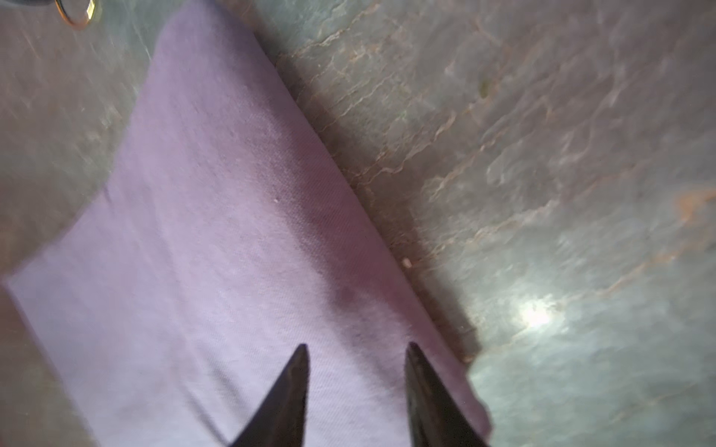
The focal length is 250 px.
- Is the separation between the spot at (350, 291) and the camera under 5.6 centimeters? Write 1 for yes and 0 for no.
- 0
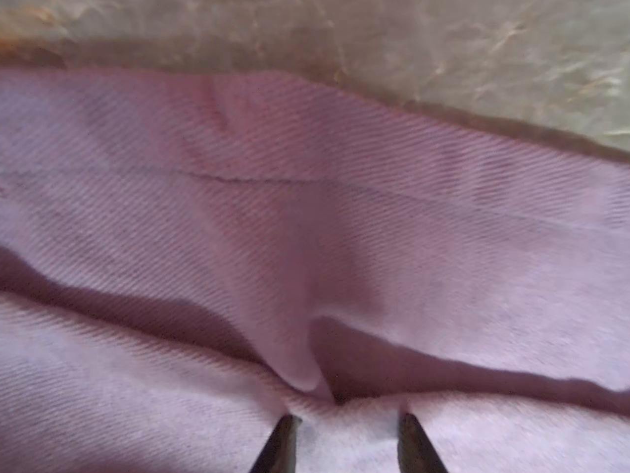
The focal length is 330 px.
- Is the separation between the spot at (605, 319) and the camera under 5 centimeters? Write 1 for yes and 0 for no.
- 0
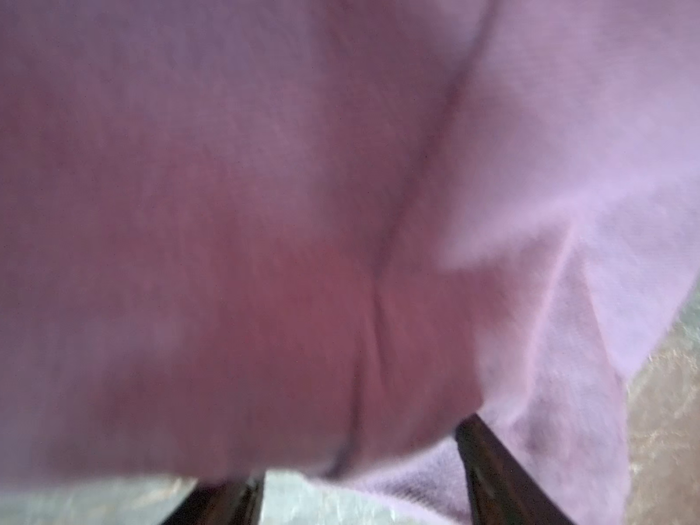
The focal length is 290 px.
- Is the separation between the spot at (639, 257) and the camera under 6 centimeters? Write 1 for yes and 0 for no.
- 0
